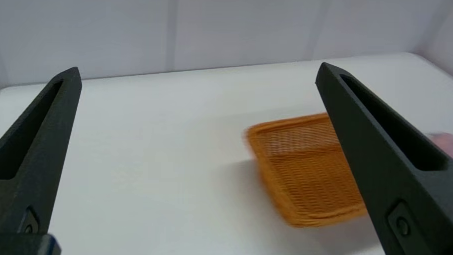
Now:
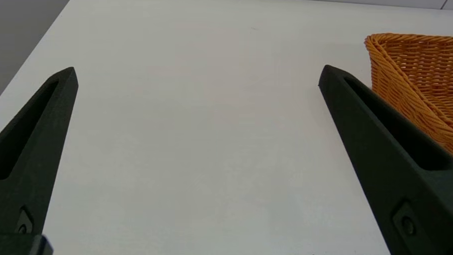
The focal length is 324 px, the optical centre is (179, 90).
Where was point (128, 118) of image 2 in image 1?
[65, 246]
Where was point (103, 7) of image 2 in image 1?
hidden
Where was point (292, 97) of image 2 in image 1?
[199, 186]
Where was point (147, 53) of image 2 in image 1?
[73, 167]
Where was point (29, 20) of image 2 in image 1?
out of view
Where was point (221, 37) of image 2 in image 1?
[136, 132]
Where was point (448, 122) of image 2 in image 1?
[298, 212]
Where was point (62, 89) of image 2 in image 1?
on the gripper
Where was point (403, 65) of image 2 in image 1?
[277, 142]
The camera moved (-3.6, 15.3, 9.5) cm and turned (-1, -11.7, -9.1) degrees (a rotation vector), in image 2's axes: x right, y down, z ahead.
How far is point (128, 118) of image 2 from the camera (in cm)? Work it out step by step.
In image 1: (65, 246)
Lens distortion: small
Without the rotation = (65, 246) rotated by (1, 11.7, 9.1) degrees = (115, 217)
Parallax in y = 217 - 118 = 99 px
Pixels from centre = 217 - 90 = 127 px
Depth = (focal length * move down - pixels from centre * move ahead) / parallax = (324 * 15.3 - 127 * 9.5) / 99 = (4957.2 - 1206.5) / 99 = 3750.7 / 99 = 37.9 cm
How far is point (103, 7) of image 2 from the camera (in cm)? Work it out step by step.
In image 1: hidden, so can't triangulate
Depth by eye: about 58.7 cm
